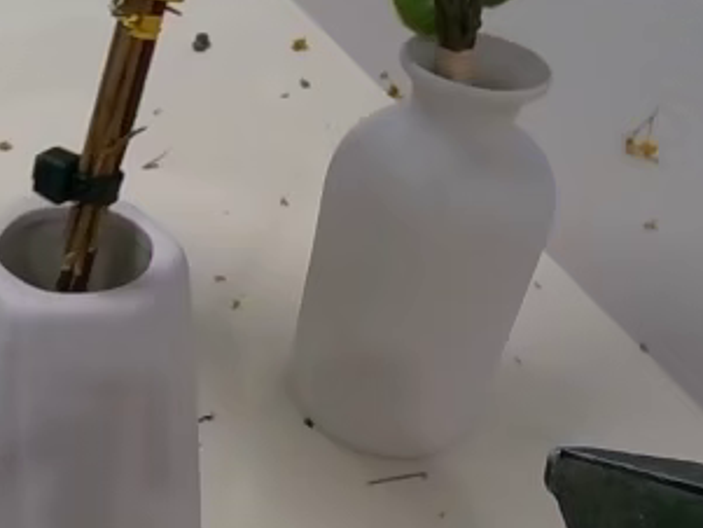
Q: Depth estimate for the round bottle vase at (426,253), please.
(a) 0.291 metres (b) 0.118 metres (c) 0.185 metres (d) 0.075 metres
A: (a)
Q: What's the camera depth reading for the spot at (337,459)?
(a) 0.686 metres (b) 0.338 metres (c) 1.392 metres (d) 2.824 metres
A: (b)
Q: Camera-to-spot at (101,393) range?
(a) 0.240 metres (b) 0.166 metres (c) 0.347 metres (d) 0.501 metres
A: (b)
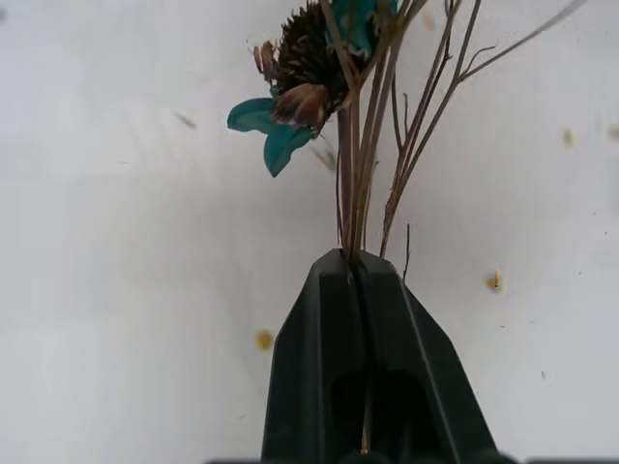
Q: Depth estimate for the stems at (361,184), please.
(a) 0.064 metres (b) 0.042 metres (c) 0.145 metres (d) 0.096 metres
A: (d)
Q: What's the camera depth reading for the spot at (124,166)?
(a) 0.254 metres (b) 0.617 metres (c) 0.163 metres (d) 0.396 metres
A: (c)
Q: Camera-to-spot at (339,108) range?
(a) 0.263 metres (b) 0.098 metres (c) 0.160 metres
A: (b)
